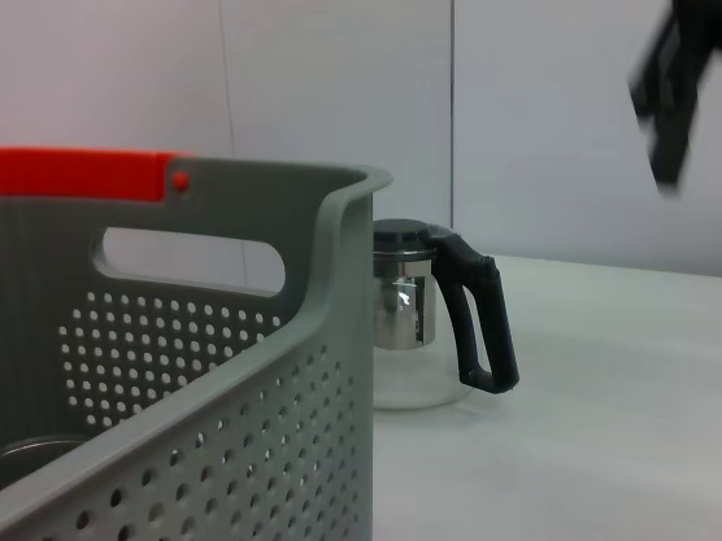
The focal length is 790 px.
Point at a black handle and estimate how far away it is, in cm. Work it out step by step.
Pixel: (460, 269)
Edges: (456, 235), (496, 393)
Span in pixels = √((496 - 456)² + (393 - 235)²) = 163 px
Actual span ≈ 10.7 cm
Depth = focal length · actual span / span in pixels = 790 · 10.7 / 163 = 51.9 cm
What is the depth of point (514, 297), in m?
0.775
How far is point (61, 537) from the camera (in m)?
0.172
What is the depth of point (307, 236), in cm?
34.5
